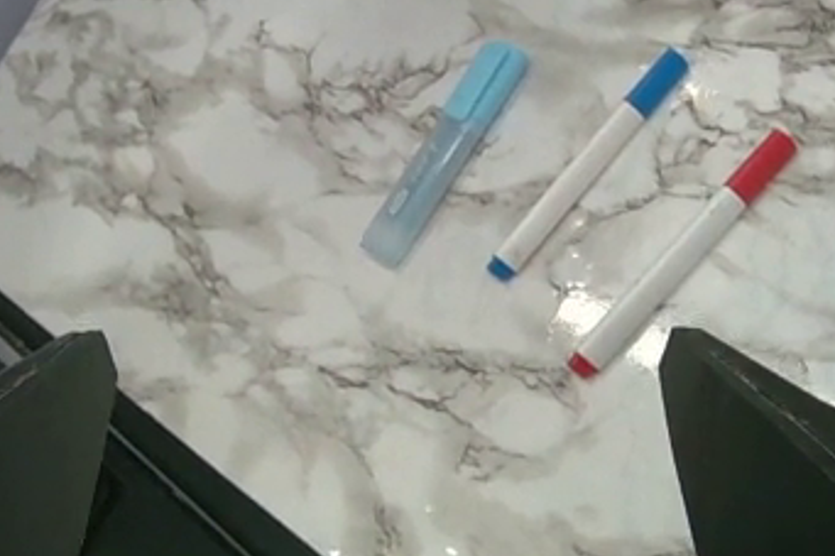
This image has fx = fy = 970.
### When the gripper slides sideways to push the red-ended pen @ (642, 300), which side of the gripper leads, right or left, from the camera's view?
Right.

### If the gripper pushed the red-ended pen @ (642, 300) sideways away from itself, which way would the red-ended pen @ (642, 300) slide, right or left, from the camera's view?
Right.

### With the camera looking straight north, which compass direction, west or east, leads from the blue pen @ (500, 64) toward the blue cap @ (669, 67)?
East.

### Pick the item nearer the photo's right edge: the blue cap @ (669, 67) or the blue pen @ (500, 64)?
The blue cap.

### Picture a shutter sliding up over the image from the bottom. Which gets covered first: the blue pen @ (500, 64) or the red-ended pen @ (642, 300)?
The red-ended pen.

